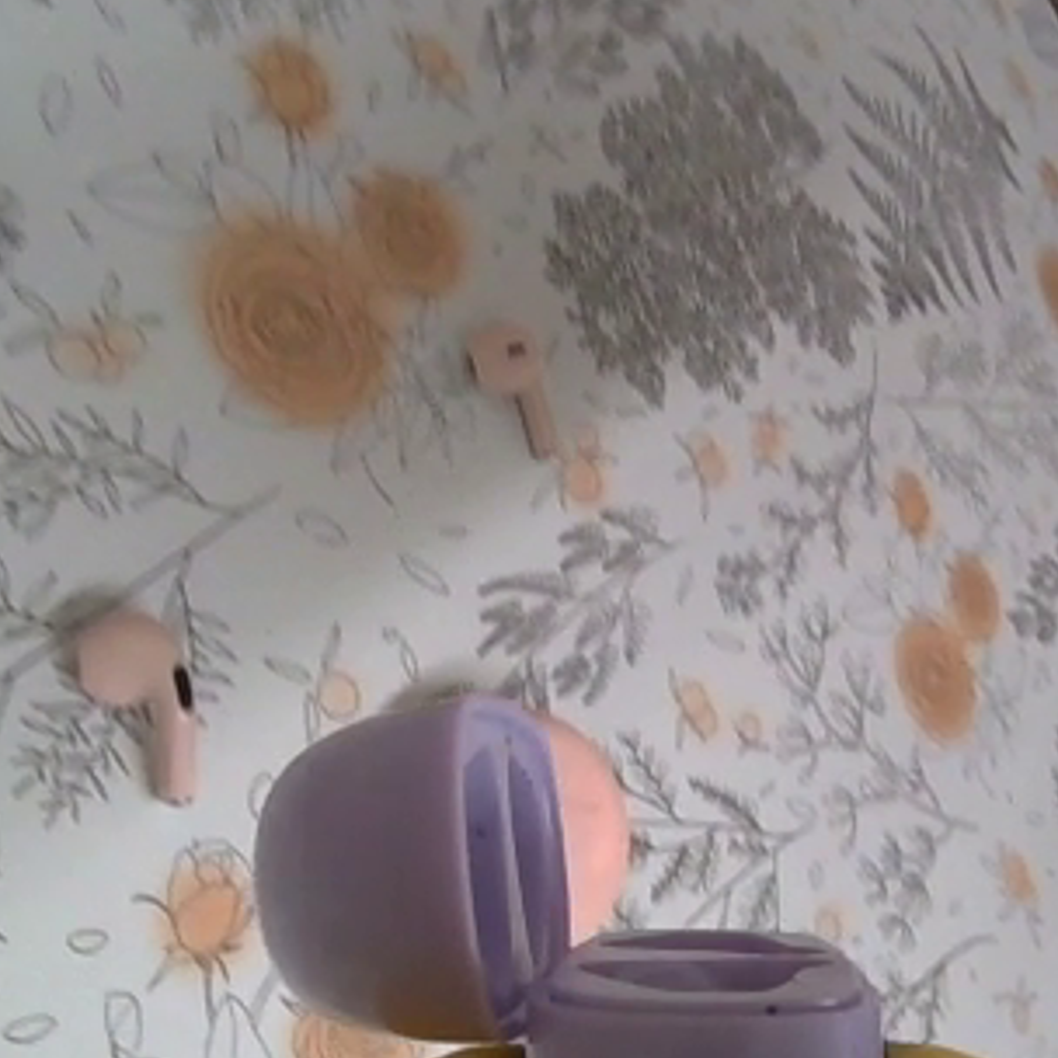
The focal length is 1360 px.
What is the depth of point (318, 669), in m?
0.260
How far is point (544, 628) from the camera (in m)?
0.304
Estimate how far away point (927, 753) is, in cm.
39.8
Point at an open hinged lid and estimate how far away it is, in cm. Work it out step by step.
Position in the image: (415, 871)
Opposite edges: (414, 704), (414, 1035)
Size in pixels = 1035 - 704 = 331 px
Actual size ≈ 2.0 cm
Distance from the camera = focal length * actual size / size in pixels = 1360 * 2.0 / 331 = 8.2 cm
